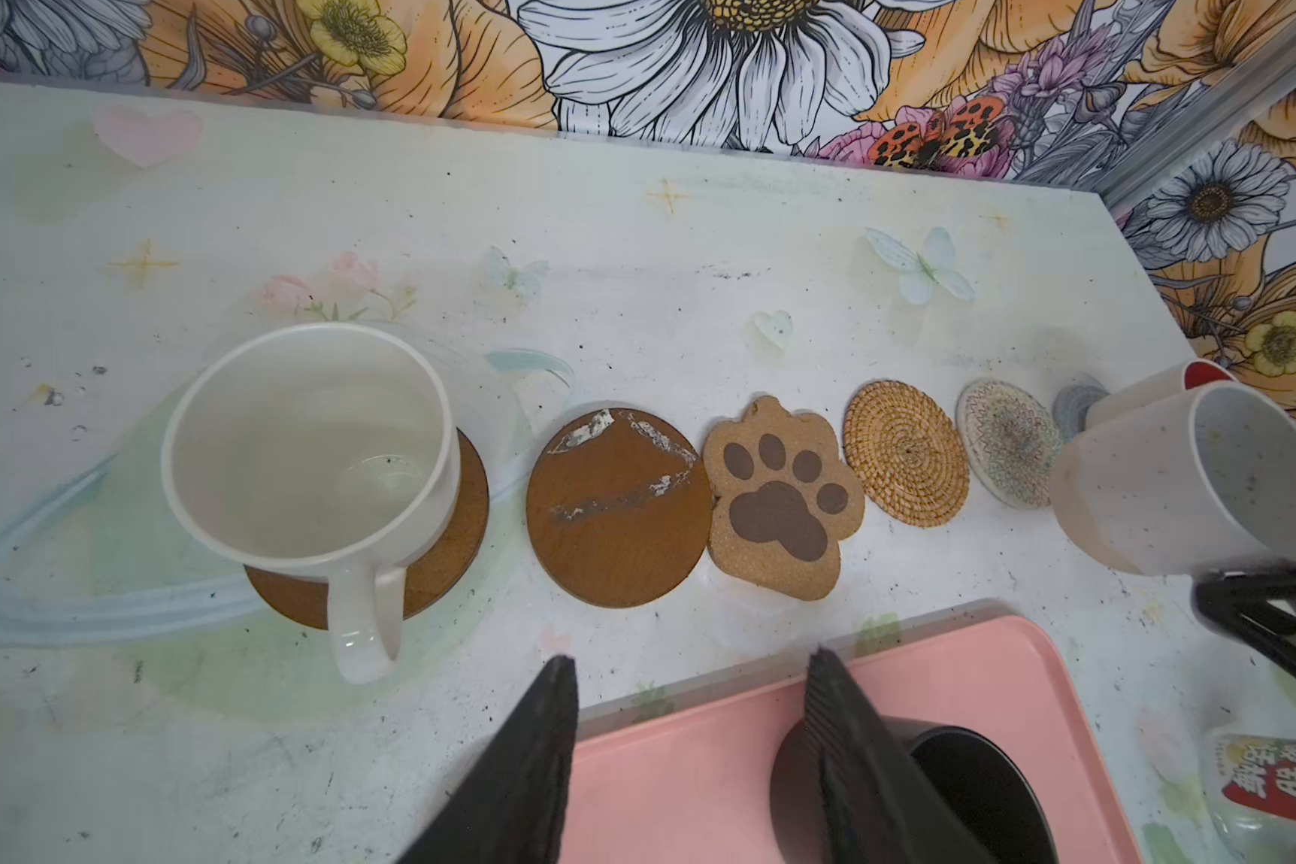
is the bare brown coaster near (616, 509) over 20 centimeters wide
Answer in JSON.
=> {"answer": false}
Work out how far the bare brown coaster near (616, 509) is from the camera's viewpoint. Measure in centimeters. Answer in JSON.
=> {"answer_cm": 29.3}
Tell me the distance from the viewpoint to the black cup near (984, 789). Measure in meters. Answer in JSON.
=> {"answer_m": 0.220}
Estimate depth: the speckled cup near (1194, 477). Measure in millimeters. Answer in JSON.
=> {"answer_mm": 246}
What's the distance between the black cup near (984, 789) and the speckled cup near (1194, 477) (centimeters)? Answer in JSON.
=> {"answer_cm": 17.2}
